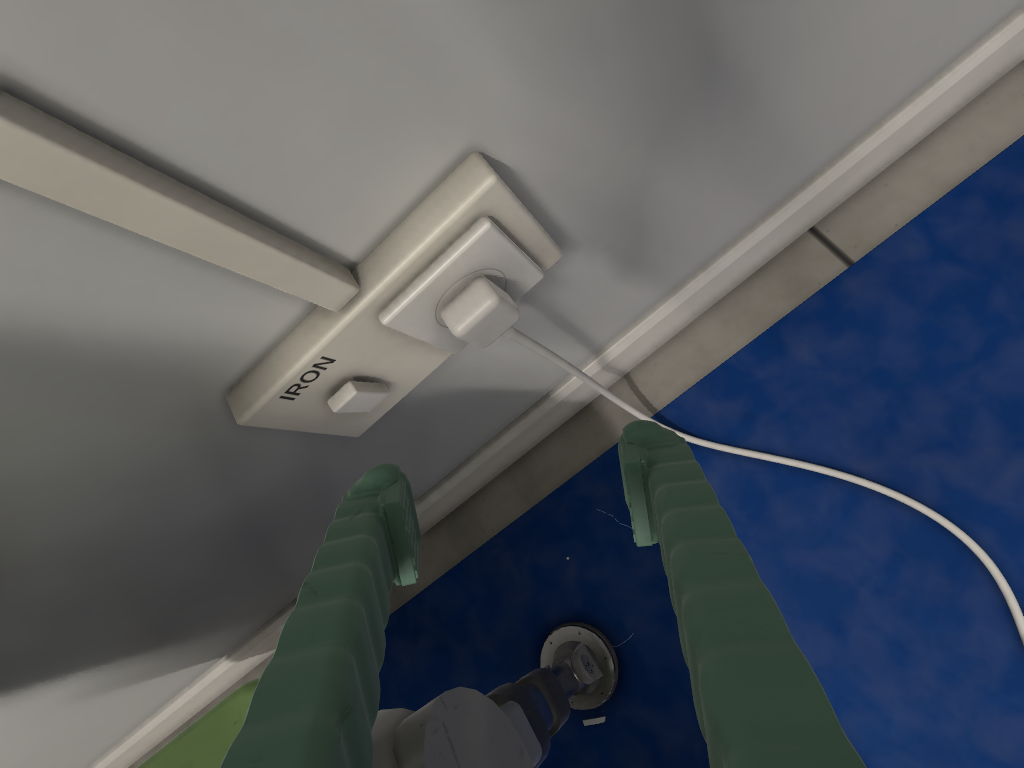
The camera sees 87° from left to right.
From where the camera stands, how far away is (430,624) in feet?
2.51

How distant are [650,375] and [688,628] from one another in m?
0.61

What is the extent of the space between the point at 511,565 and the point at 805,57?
0.63m

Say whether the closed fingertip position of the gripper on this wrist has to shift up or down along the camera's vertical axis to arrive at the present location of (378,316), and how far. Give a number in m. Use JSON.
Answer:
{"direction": "up", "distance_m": 0.084}

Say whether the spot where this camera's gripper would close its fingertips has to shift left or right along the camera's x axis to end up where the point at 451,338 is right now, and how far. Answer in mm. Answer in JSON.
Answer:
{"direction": "left", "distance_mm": 43}

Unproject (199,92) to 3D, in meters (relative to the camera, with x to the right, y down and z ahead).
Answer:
(-0.112, -0.104, 0.192)

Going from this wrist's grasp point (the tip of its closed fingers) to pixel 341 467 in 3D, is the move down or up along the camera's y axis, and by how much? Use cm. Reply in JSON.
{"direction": "down", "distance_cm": 3.2}

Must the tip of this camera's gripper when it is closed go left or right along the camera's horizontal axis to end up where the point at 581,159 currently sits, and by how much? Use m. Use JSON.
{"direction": "right", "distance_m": 0.041}

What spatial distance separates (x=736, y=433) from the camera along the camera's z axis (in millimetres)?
640

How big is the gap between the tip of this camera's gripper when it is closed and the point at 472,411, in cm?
33.7

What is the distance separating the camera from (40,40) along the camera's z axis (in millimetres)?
158

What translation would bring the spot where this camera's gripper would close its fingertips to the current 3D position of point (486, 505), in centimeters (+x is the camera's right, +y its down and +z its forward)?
(-3.9, 12.7, 53.3)

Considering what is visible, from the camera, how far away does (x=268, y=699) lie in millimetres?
100

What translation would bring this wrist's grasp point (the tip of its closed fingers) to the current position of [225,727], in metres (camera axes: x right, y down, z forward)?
(-0.127, 0.103, 0.003)

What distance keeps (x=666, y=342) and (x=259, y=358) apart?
0.52m

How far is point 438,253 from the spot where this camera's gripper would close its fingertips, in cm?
14.0

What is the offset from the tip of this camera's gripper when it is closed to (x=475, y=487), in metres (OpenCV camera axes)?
(-0.054, 0.099, 0.520)

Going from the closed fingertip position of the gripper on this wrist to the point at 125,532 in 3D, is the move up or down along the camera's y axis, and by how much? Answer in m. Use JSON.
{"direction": "down", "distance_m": 0.062}

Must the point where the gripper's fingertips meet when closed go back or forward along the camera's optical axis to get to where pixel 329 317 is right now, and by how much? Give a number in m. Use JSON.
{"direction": "forward", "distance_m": 0.071}

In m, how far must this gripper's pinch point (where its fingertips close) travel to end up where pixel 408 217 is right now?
0.16
